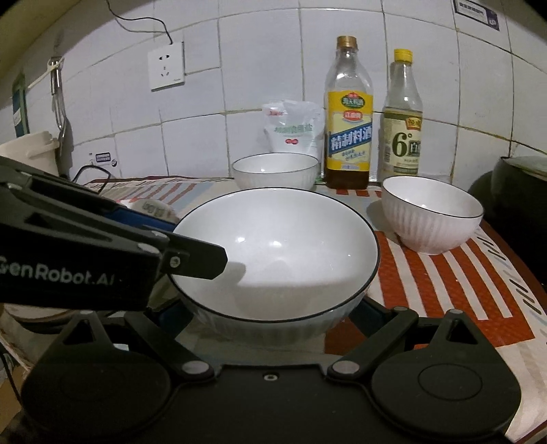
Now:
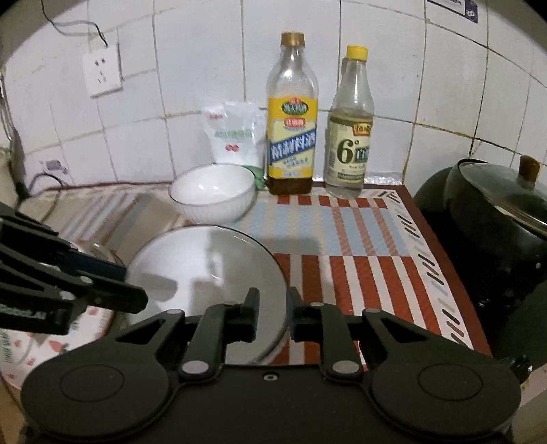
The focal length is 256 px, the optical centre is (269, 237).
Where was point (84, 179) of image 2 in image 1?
[133, 173]
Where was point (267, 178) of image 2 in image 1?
[324, 173]
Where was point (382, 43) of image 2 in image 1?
[422, 51]
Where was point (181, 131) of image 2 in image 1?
[240, 127]
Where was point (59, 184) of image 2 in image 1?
[106, 177]
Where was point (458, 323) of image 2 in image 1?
[526, 292]
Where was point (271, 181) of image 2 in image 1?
[329, 176]
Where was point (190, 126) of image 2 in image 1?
[250, 122]
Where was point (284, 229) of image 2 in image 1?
hidden
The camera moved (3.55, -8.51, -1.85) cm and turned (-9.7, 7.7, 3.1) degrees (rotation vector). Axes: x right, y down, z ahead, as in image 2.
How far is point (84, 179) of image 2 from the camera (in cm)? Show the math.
In image 1: (133, 173)
Lens distortion: too large to triangulate
Depth by eye ≈ 49.0 cm
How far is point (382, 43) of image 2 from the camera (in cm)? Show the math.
In image 1: (422, 51)
Lens distortion: too large to triangulate
Depth by eye ≈ 29.4 cm
